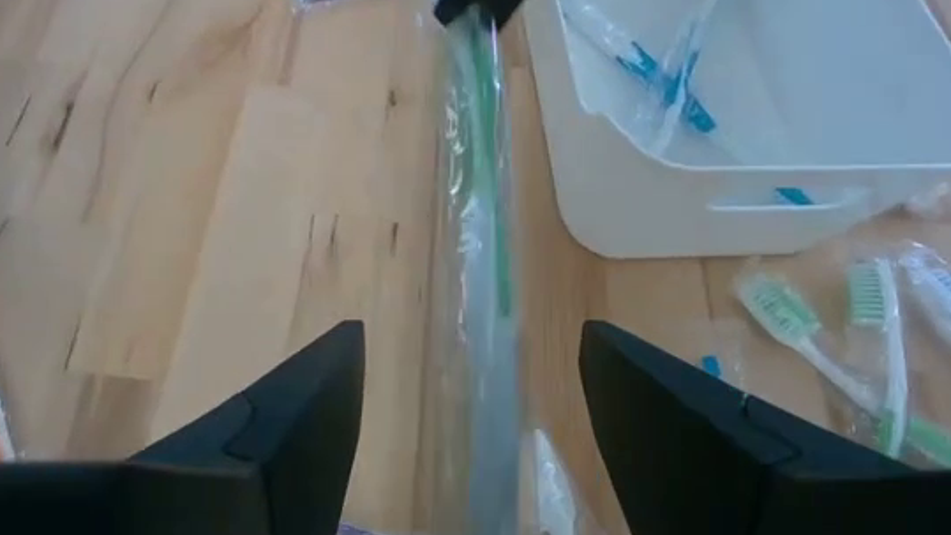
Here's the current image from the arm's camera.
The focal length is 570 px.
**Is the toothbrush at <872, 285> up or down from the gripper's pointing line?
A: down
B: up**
A

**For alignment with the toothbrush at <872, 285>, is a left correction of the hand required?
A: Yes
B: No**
B

